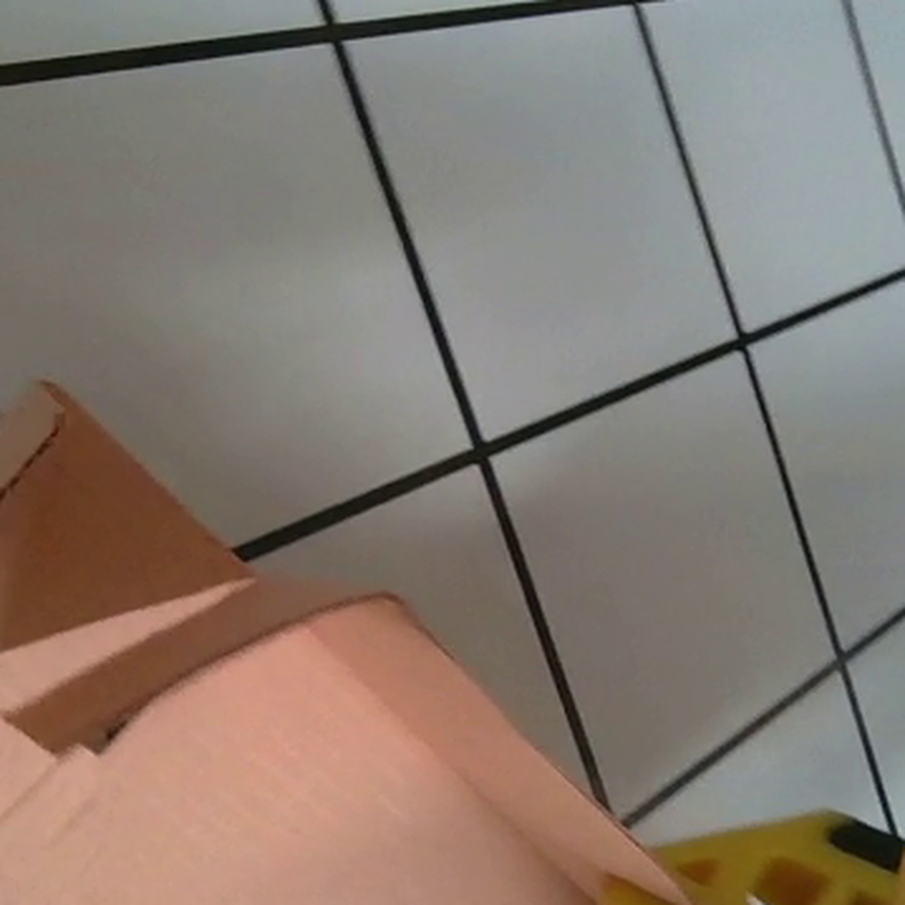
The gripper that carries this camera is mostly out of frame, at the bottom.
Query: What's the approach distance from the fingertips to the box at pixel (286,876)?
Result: 7.0 centimetres.
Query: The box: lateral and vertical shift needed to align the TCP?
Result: Left: 2.7 centimetres / down: 7.5 centimetres.
